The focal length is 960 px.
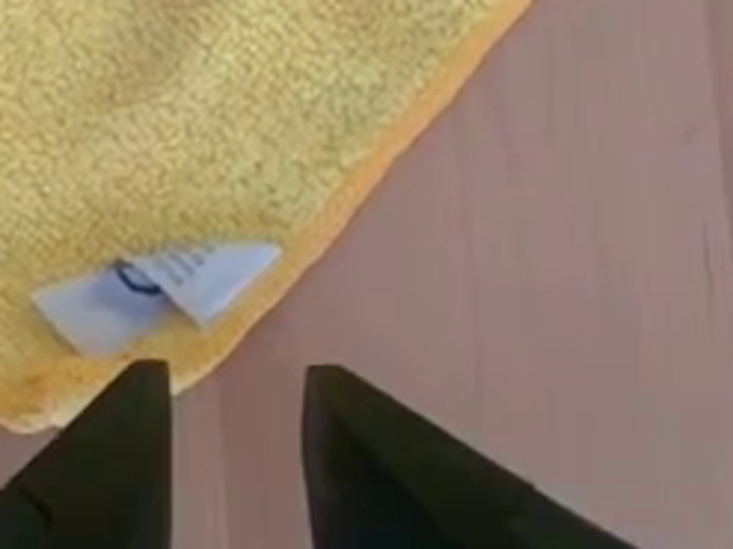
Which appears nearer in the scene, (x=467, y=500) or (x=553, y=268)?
(x=467, y=500)

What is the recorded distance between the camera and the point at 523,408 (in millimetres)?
180

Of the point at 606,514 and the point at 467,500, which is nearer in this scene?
the point at 467,500

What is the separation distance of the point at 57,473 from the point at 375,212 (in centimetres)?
10.9

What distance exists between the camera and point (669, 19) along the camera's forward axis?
0.621ft

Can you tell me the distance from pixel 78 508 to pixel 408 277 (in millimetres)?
113

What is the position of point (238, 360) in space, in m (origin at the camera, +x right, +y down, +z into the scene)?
(-0.023, 0.015, 0.172)

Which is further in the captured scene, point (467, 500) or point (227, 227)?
point (227, 227)

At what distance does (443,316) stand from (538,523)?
10.4 centimetres

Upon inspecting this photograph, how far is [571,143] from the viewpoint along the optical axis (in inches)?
7.27

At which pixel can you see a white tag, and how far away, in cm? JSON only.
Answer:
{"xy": [158, 289], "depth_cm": 17.0}

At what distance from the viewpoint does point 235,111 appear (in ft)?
0.575

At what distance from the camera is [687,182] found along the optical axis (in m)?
0.187

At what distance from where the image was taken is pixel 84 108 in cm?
17.1

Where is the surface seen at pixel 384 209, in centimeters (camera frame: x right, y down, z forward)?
(0.2, -1.2, 17.8)

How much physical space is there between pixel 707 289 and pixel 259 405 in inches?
3.19

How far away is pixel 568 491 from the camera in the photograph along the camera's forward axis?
0.180 metres

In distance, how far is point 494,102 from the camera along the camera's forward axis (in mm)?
183
